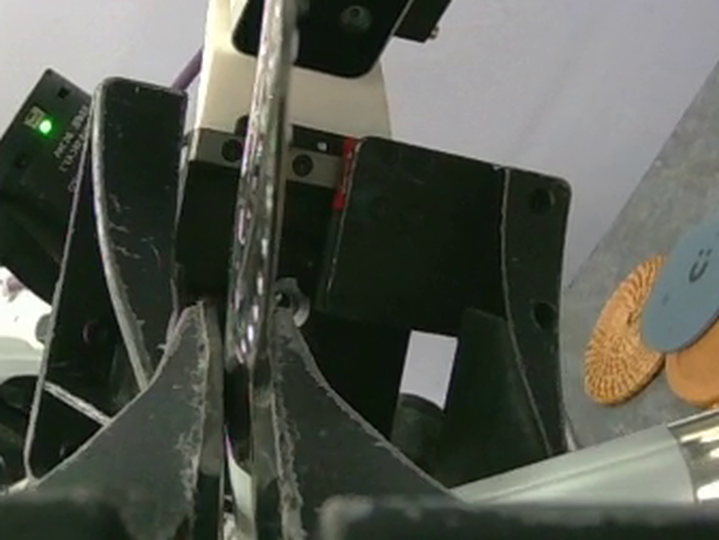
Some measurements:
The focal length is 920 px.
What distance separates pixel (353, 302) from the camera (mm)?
About 249 mm.

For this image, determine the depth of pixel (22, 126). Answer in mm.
About 291 mm.

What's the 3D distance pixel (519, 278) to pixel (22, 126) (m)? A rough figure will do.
About 0.17 m.

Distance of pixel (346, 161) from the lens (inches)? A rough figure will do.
About 10 in.

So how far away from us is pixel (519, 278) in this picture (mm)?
About 247 mm.

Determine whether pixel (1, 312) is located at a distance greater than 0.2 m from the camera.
Yes.

